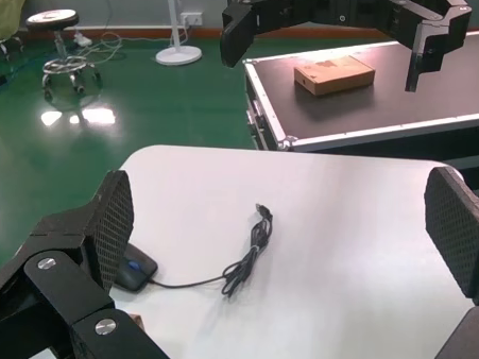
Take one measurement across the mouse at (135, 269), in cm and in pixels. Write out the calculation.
True span ≈ 5.5 cm
Edge pixels: (125, 290), (144, 253)
Apparent span = √((144 - 125)² + (290 - 253)²) = 42 px
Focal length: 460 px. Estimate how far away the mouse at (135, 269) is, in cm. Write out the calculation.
Distance from the camera = focal length × true span / apparent span = 460 × 5.5 / 42 = 60.2 cm
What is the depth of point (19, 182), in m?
2.183
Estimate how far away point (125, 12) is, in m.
3.707
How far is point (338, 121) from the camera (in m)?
1.438
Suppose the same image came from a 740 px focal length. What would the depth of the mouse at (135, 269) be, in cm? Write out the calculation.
Distance from the camera = focal length × true span / apparent span = 740 × 5.5 / 42 = 96.9 cm
